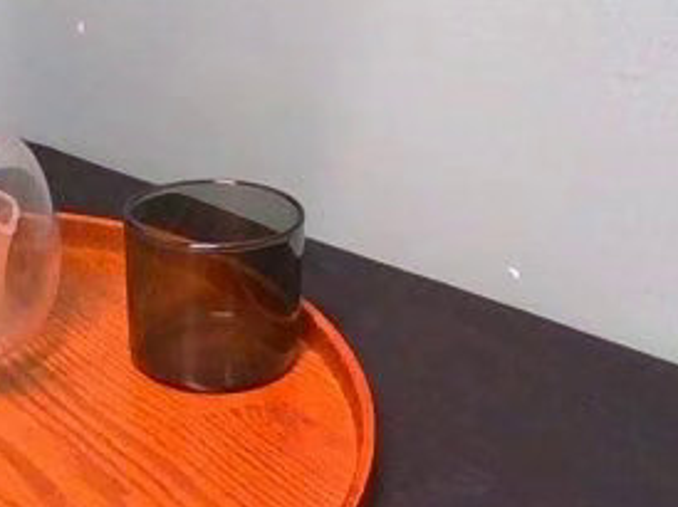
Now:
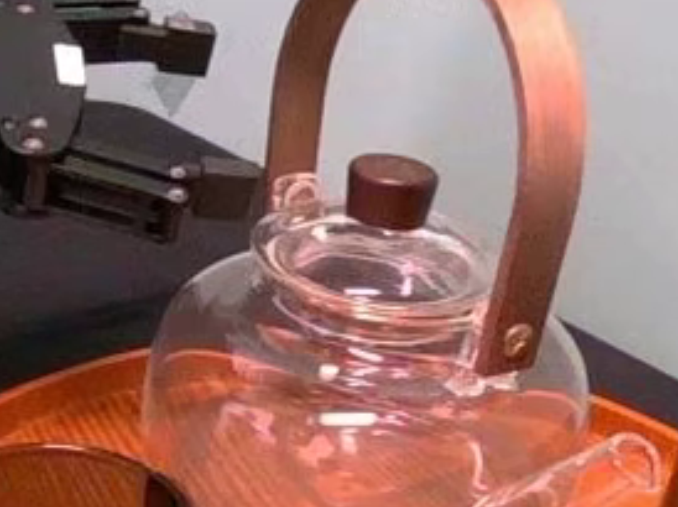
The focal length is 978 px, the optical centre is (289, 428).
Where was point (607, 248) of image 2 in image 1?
[162, 109]
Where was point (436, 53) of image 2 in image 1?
out of view
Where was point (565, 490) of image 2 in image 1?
out of view
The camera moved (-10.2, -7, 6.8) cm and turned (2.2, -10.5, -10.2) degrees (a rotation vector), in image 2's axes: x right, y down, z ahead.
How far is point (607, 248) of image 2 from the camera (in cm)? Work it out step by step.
In image 1: (162, 109)
Lens distortion: small
Without the rotation = (162, 109) rotated by (-2.2, 10.5, 10.2) degrees = (396, 149)
Disparity in x = 396 − 607 = -211 px
Pixels from centre = 396 − 289 = 107 px
Depth = (focal length × move right − pixels from centre × move ahead) ÷ disparity = (978 × (-10.2) − 107 × 6.8) ÷ (-211) = (-9975.6 − 727.6) ÷ (-211) = -10703.2 ÷ (-211) = 50.7 cm
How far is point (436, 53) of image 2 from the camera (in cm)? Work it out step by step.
In image 1: out of view, so can't triangulate
Estimated depth ≈ 55.9 cm
